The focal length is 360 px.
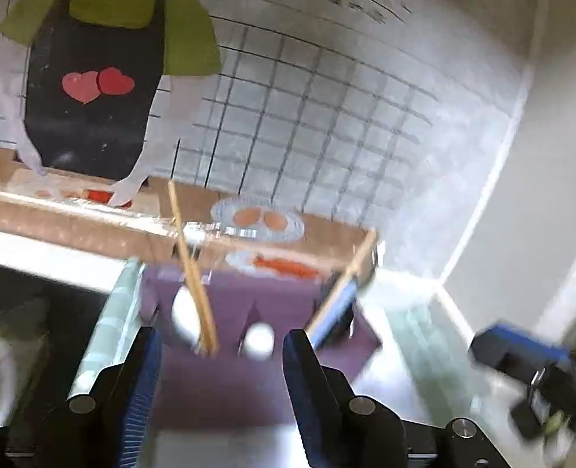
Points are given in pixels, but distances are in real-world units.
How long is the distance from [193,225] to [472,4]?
468 mm

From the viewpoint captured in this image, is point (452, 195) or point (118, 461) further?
point (452, 195)

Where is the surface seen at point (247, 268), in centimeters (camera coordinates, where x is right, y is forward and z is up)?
(-5.1, 45.0, -4.3)

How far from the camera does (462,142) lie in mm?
431

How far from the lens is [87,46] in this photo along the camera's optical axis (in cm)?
30.2

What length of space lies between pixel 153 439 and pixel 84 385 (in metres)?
0.071

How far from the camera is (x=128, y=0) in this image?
28.9cm

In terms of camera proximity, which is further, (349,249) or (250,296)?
(349,249)

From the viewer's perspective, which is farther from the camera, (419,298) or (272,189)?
(419,298)

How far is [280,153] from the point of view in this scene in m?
0.402

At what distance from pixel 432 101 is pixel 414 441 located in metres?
0.418

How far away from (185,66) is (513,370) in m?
0.378

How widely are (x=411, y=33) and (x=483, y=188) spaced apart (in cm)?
24.4

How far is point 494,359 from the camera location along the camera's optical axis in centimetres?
14.0

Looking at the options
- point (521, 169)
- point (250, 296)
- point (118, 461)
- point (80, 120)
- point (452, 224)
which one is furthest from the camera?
point (452, 224)

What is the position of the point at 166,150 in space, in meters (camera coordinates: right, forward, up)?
(-0.134, 0.377, 0.095)

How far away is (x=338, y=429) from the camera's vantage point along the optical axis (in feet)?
0.244

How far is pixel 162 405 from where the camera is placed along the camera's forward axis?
0.227m

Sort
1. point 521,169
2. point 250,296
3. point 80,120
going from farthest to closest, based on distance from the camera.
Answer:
point 521,169 > point 80,120 > point 250,296

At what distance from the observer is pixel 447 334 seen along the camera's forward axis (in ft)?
1.560

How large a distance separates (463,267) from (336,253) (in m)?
0.210

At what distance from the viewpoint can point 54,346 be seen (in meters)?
0.262

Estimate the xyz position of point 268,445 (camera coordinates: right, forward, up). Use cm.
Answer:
(-1.0, 27.1, -18.2)
